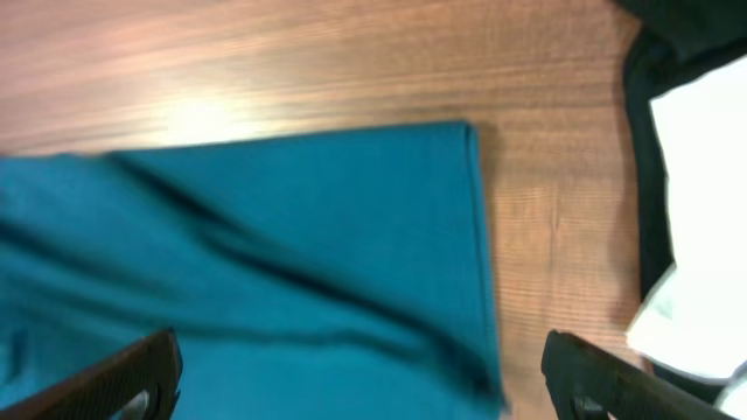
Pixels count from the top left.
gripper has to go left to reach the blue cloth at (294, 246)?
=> yes
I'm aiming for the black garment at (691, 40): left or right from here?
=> right
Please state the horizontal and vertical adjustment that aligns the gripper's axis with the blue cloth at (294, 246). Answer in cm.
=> left: 5.8 and down: 7.5
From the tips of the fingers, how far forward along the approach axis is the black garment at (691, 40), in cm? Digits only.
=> 14.3
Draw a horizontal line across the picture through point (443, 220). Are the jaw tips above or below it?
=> below
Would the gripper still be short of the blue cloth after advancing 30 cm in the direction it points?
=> no
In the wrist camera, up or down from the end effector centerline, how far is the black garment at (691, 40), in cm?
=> up: 7.0
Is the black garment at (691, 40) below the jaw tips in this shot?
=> no
